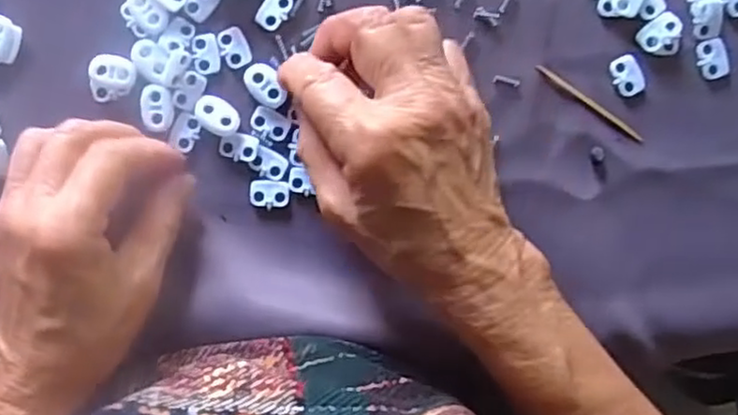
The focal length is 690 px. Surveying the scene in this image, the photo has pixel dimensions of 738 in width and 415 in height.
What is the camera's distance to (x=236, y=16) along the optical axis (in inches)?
12.56

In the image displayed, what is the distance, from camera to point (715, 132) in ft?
1.168

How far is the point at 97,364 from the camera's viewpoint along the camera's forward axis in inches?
10.32

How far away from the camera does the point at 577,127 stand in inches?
13.65

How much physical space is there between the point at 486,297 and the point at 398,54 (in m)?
0.101

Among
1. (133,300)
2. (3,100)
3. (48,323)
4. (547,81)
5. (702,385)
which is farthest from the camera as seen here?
(702,385)

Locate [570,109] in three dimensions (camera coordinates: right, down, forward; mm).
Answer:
(94, -47, 346)

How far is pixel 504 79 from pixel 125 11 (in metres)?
0.182

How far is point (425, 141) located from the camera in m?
0.266

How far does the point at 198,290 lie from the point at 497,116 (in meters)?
0.165

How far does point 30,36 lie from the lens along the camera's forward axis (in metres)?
0.304

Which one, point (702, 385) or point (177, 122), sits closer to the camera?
point (177, 122)

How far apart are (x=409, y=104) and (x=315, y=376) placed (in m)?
0.124

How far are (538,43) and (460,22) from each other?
0.038 m

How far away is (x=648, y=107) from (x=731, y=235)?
72 millimetres

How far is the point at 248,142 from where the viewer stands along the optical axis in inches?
12.69

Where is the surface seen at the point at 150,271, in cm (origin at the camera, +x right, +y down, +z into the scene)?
(-9.4, 2.7, 28.2)

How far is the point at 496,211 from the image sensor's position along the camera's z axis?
0.290 m

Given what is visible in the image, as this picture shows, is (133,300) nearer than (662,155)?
Yes

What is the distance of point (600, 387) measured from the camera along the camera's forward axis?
0.966 ft

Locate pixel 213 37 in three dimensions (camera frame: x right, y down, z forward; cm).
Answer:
(-7.5, -8.1, 31.7)

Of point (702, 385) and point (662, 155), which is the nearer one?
point (662, 155)

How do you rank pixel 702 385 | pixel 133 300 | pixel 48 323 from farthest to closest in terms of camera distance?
1. pixel 702 385
2. pixel 133 300
3. pixel 48 323
